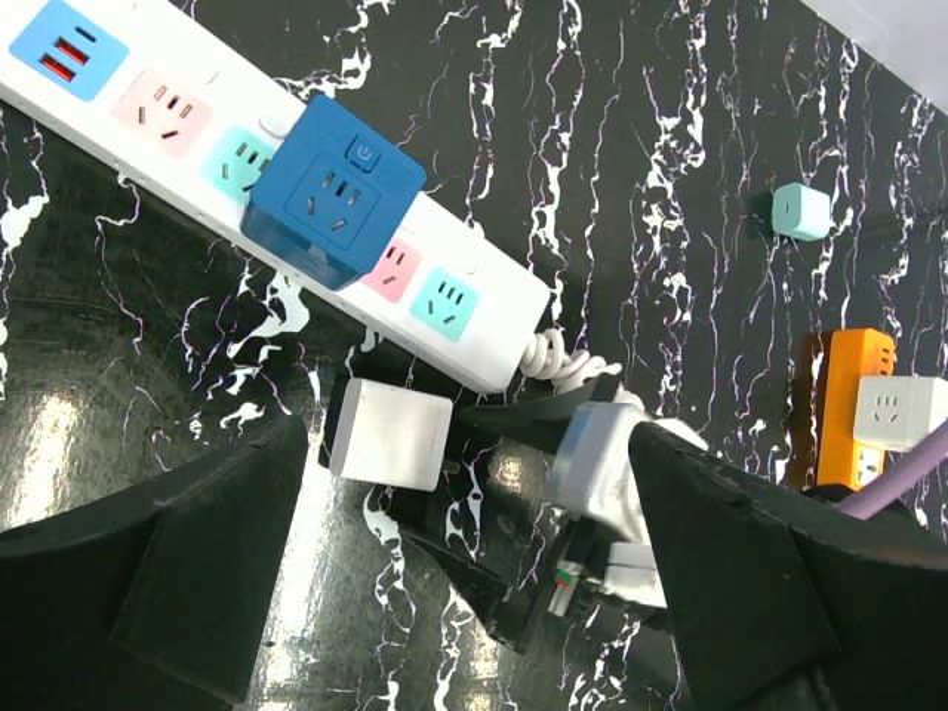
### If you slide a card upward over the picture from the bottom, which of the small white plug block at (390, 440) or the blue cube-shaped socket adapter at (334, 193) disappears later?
the blue cube-shaped socket adapter

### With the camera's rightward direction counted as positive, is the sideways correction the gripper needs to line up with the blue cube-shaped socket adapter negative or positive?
negative

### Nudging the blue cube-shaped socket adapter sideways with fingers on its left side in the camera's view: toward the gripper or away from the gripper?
toward the gripper

